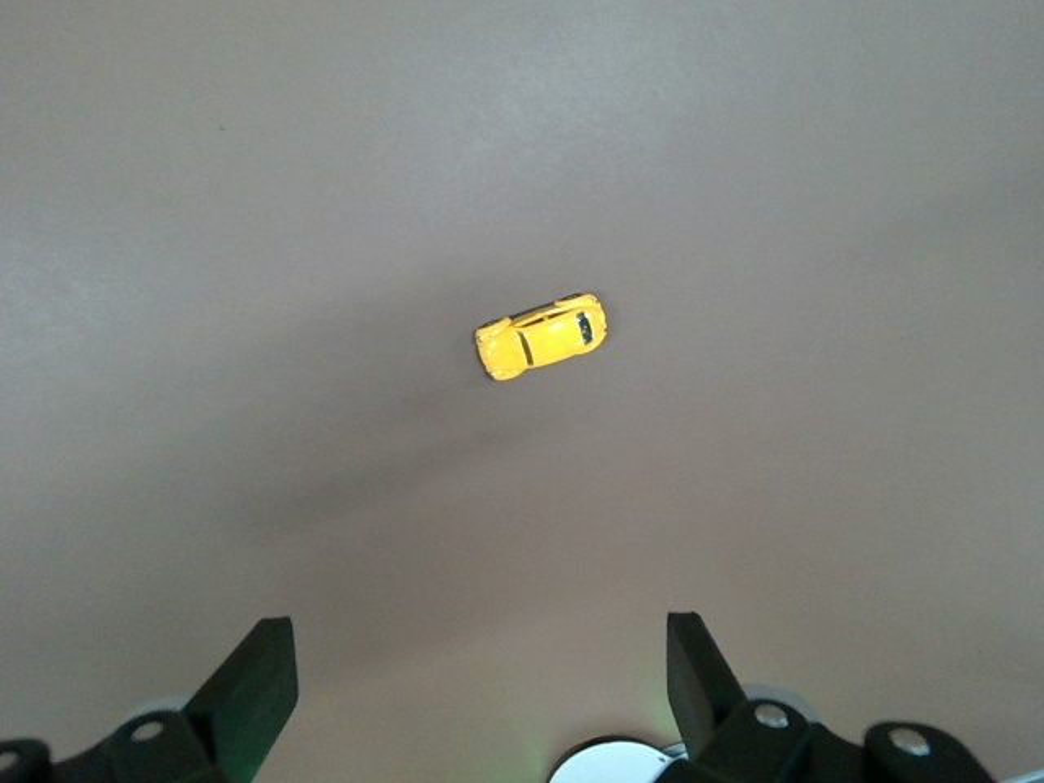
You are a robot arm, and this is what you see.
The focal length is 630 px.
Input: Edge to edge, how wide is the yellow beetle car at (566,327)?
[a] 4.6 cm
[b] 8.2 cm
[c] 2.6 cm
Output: [a]
